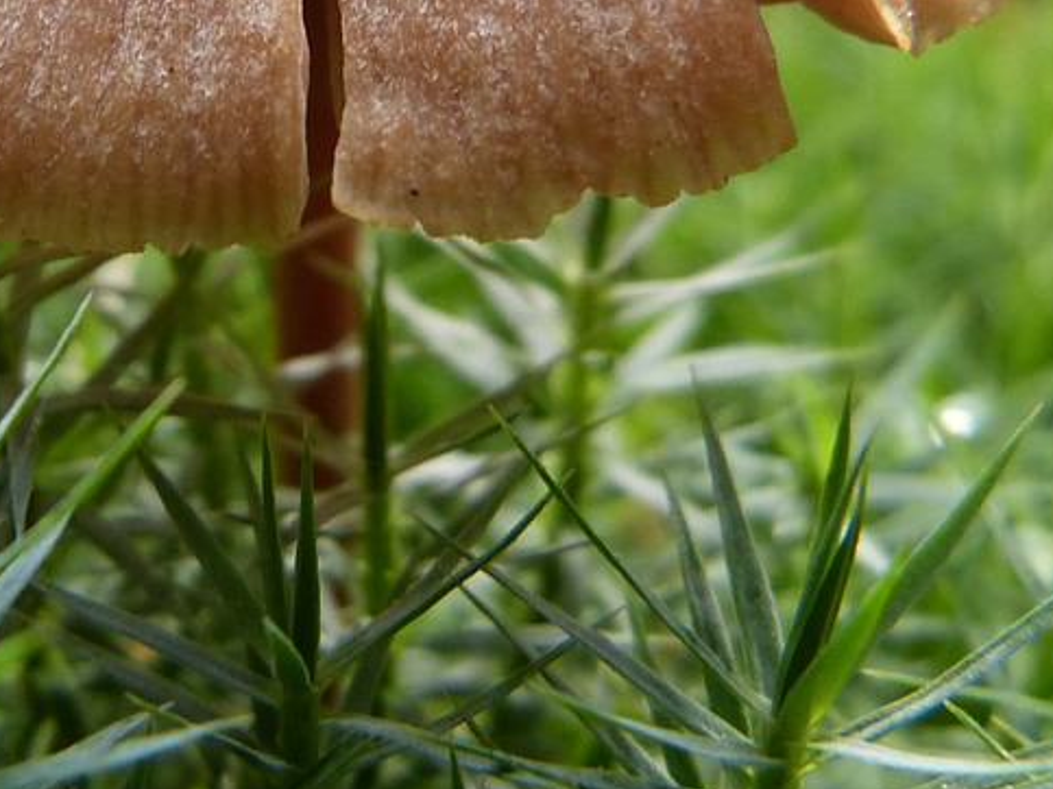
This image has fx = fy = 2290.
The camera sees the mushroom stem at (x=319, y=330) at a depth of 81 millimeters.
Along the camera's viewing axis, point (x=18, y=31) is 64 millimeters out.
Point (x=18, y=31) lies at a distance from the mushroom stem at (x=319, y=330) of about 22 millimeters.
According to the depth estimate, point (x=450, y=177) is 61 millimeters from the camera.
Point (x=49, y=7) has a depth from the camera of 64 millimeters.
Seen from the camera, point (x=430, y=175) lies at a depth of 61 millimeters.
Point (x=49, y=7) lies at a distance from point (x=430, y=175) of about 12 millimeters.
